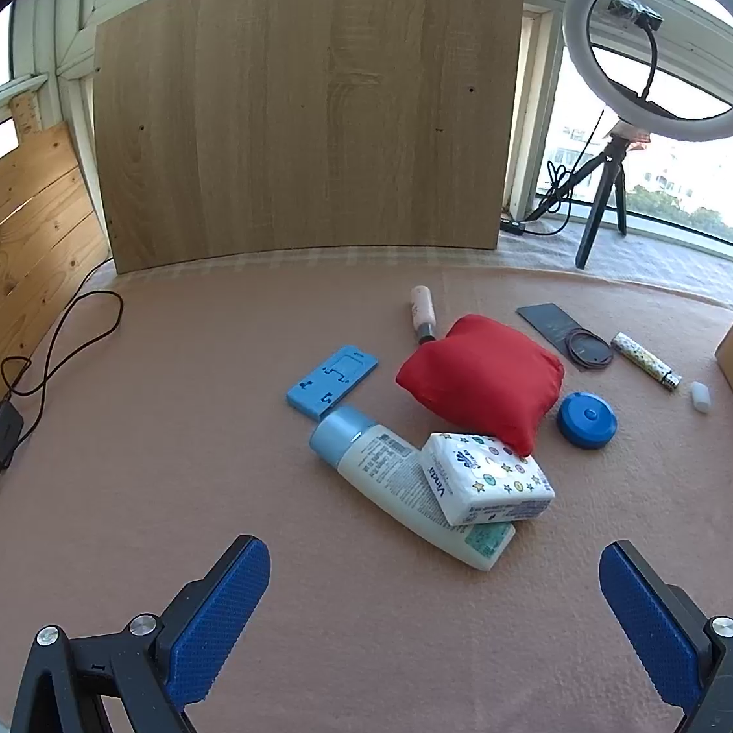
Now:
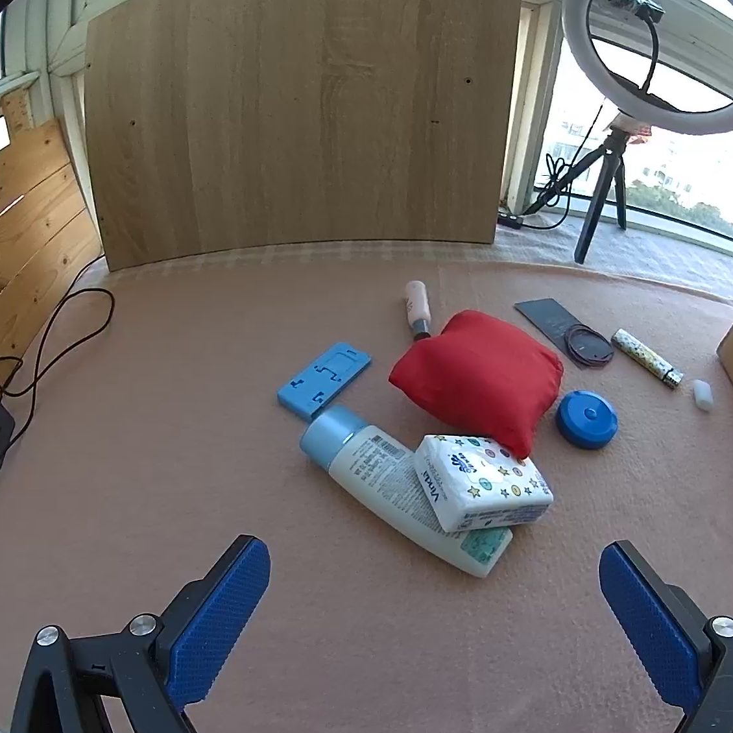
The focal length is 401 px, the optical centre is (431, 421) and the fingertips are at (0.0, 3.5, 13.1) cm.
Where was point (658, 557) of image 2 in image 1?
[655, 553]
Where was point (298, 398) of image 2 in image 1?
[306, 399]
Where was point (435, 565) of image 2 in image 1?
[440, 558]
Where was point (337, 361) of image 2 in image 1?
[345, 363]
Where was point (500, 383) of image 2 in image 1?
[502, 384]
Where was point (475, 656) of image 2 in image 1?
[477, 646]
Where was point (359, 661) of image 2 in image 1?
[364, 652]
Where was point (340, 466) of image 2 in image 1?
[348, 463]
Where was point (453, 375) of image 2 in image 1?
[456, 376]
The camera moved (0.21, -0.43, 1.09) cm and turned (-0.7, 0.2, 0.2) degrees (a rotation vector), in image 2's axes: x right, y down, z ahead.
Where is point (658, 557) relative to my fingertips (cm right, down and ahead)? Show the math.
Match in image 1: (655, 553)
Lens distortion: too large to triangulate
Depth: about 25.7 cm
Right of the camera: about 17.3 cm
Down from the camera: about 10.4 cm
Offset = (right, down, depth) - fingertips = (17.3, 10.4, 25.7) - (0.0, 3.5, 13.1) = (17.3, 6.9, 12.6) cm
Between the fingers? no
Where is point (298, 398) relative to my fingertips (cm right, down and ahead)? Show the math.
Match in image 1: (306, 399)
Lens distortion: small
Without the rotation = (306, 399) rotated by (0.7, -0.2, -0.2) degrees = (304, 394)
Shift in x = 304 - 298 = 6 px, too small to triangulate
Depth: about 31.5 cm
Right of the camera: about -11.0 cm
Down from the camera: about -1.9 cm
Offset = (right, down, depth) - fingertips = (-11.0, -1.9, 31.5) - (0.0, 3.5, 13.1) = (-11.0, -5.4, 18.4) cm
Between the fingers? no
